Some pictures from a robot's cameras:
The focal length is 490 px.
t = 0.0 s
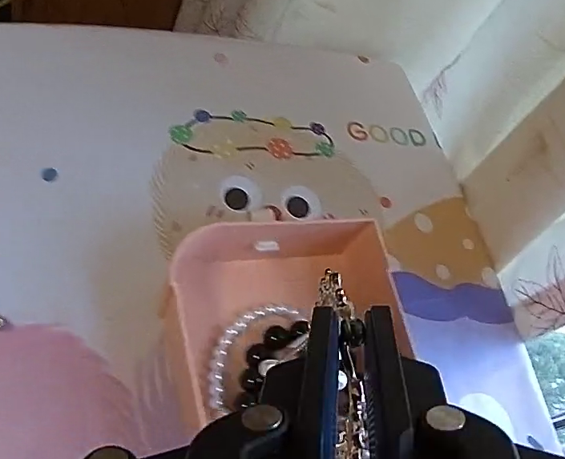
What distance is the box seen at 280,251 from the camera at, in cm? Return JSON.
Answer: {"estimate_cm": 31.1}
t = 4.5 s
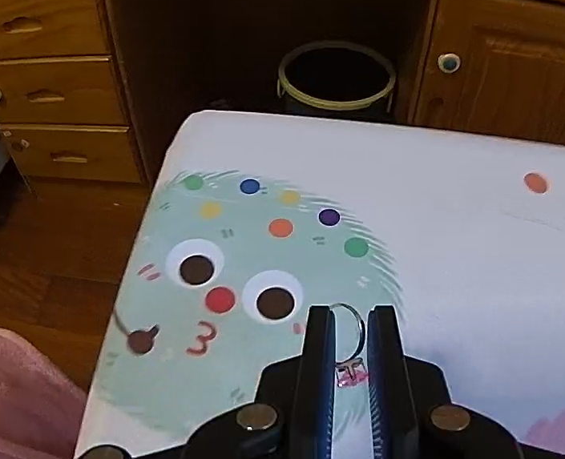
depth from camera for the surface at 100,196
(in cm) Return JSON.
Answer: {"estimate_cm": 104.6}
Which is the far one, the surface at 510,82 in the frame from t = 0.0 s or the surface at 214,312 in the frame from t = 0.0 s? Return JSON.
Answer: {"estimate": "surface at 510,82 in the frame from t = 0.0 s"}
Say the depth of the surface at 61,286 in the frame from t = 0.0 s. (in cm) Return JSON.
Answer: {"estimate_cm": 26.4}
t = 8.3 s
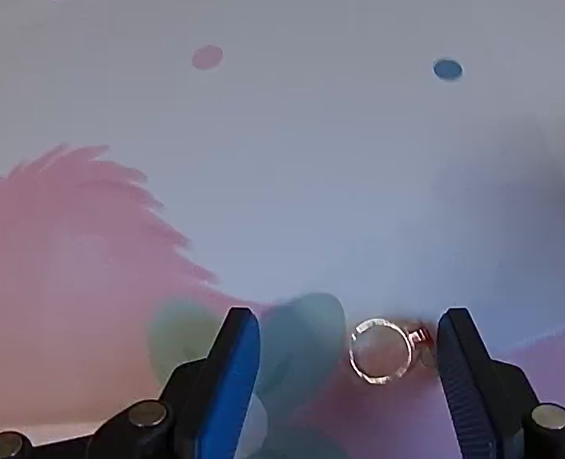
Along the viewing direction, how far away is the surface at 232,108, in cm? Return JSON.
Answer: {"estimate_cm": 16.8}
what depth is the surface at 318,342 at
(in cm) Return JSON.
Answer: {"estimate_cm": 13.1}
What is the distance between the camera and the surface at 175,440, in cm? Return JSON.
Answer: {"estimate_cm": 7.7}
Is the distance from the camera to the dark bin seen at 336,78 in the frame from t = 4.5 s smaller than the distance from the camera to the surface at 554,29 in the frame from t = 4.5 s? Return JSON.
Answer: {"estimate": false}
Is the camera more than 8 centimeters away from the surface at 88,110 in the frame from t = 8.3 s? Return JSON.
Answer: {"estimate": true}
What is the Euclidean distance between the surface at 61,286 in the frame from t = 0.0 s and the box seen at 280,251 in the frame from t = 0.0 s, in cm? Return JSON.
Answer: {"estimate_cm": 13.7}
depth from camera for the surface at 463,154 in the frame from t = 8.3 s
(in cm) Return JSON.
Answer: {"estimate_cm": 14.7}
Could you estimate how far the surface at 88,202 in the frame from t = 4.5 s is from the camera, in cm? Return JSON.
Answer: {"estimate_cm": 105.4}
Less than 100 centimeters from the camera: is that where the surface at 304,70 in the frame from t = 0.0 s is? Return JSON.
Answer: {"estimate": true}
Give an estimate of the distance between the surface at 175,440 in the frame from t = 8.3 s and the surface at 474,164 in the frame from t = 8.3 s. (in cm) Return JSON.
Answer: {"estimate_cm": 11.8}
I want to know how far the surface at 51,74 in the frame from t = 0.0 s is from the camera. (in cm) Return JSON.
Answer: {"estimate_cm": 32.9}
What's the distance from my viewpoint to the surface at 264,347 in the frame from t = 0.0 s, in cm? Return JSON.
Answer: {"estimate_cm": 27.5}
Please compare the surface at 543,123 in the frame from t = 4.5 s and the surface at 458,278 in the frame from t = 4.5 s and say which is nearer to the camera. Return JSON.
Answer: {"estimate": "surface at 458,278 in the frame from t = 4.5 s"}
